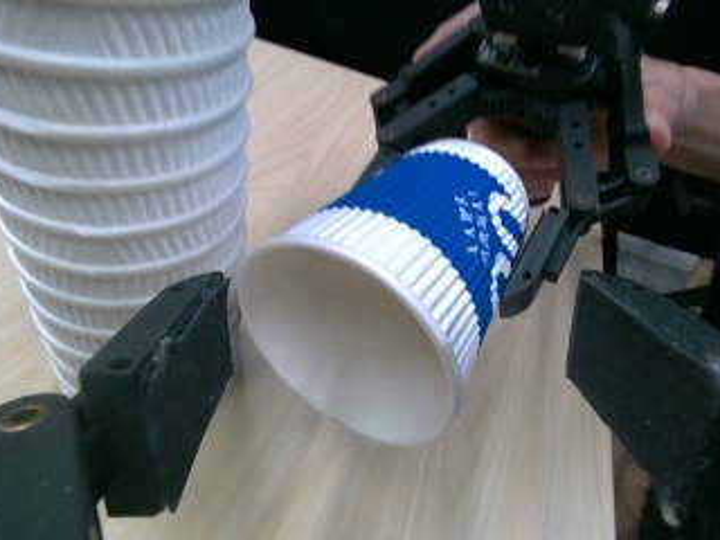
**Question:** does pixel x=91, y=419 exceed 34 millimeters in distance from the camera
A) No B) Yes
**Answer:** B

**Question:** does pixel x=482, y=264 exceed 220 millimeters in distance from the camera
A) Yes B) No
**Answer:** B

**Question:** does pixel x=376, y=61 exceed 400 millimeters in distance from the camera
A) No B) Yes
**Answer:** B

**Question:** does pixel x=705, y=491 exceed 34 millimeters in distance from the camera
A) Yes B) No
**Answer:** A

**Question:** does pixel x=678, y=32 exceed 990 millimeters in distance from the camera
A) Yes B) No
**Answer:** B

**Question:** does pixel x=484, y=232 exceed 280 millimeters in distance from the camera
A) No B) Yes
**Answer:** A

